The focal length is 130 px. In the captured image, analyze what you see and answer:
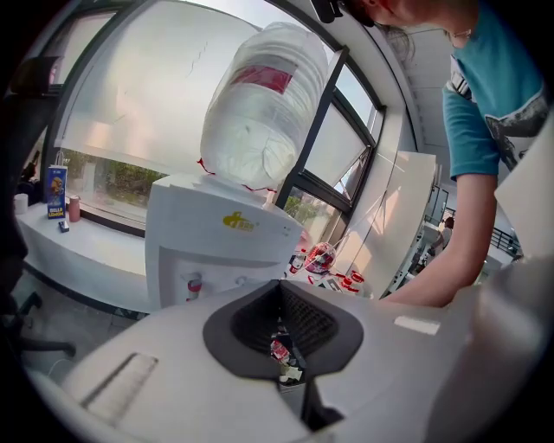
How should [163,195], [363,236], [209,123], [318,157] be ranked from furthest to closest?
[363,236] > [318,157] > [209,123] > [163,195]

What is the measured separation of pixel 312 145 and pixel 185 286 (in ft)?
3.241

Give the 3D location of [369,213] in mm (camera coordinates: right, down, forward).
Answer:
(937, -62, 1193)

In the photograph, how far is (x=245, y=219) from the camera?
21.5cm

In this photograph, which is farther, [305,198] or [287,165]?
[305,198]

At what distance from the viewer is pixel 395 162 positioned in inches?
40.43

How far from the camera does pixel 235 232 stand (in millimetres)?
213

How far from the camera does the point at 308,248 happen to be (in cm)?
137.9

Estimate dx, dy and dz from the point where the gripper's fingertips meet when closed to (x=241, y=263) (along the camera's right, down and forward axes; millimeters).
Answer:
(-82, 34, 135)

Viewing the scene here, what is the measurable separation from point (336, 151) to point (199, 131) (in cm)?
114.3

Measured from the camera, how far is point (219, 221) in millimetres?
195

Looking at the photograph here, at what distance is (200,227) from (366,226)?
1.434 meters

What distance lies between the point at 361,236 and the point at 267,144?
1357 millimetres

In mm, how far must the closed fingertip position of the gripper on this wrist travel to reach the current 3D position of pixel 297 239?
184

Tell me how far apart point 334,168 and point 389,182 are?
0.593m

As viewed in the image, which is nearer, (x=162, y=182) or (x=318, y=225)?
(x=162, y=182)

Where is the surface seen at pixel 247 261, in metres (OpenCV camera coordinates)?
(-0.063, 0.085, 0.250)

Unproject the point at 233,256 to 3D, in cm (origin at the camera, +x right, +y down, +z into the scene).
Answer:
(-8.3, 6.8, 22.6)

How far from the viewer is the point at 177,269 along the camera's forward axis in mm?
186

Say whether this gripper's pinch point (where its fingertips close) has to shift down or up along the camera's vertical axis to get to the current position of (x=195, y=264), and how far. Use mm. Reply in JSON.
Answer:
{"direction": "down", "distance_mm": 26}

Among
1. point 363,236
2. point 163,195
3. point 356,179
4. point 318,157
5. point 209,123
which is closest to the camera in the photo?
point 163,195

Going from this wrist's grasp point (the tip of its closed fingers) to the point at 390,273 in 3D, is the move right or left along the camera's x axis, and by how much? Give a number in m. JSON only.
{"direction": "right", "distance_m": 0.969}

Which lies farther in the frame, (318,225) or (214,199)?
(318,225)

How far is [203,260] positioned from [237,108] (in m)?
0.284

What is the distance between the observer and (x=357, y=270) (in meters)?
1.138

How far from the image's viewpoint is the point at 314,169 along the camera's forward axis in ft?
3.582

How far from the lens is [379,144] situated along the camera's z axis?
118.7cm
